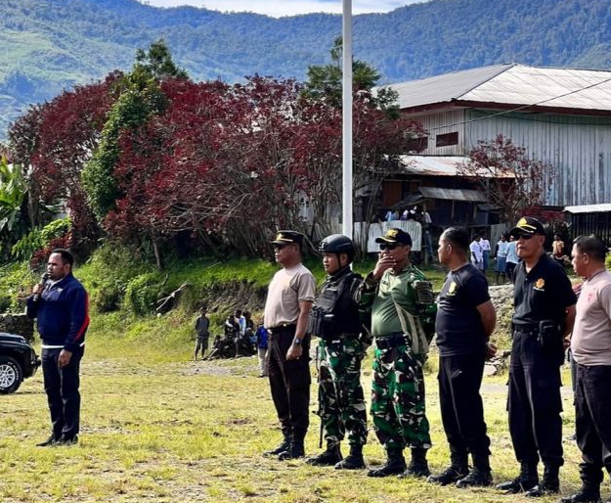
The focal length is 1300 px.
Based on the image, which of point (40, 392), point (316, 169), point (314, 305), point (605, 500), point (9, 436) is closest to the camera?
point (605, 500)

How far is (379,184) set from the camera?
40.0 m

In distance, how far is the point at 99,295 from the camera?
4369 cm

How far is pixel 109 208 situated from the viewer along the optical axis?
44655 mm

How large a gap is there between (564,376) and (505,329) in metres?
4.05

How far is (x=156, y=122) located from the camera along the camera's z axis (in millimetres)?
42326

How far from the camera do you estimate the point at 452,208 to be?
41.4 metres

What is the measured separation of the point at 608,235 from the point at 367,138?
24.4 ft

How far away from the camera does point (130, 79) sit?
4630cm

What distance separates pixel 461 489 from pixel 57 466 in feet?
11.6

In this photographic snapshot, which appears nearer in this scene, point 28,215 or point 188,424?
point 188,424

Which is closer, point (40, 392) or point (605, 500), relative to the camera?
point (605, 500)

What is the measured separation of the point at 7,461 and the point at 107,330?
99.9ft

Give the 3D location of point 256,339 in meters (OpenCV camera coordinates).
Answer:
(-1.16, 2.07, 30.81)

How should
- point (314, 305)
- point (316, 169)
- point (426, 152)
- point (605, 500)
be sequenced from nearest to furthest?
point (605, 500)
point (314, 305)
point (316, 169)
point (426, 152)

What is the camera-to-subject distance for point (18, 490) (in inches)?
386

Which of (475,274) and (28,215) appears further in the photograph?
(28,215)

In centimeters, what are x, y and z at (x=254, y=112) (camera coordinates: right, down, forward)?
(-153, -419, 3912)

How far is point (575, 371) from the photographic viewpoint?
9.62m

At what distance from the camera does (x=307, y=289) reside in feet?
37.2

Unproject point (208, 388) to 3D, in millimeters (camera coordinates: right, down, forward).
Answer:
(-1650, 2342, 22218)

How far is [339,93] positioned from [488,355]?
31.9 meters

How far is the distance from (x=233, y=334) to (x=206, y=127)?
8352 millimetres
